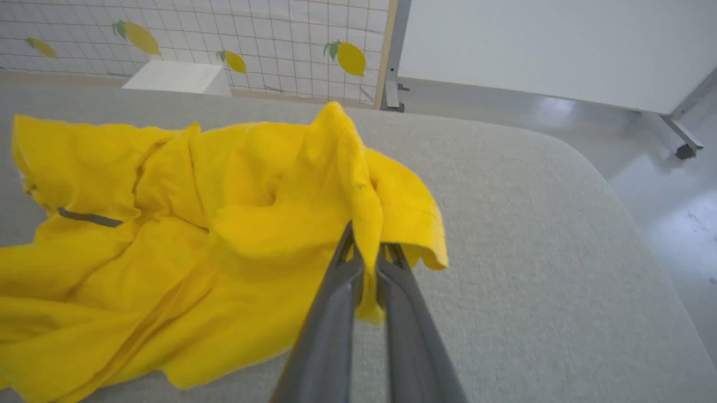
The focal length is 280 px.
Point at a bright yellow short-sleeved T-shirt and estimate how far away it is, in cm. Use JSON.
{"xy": [168, 241], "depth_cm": 20.2}
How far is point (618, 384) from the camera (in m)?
0.20
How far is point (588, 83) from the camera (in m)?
0.92
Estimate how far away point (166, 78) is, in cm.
72.4
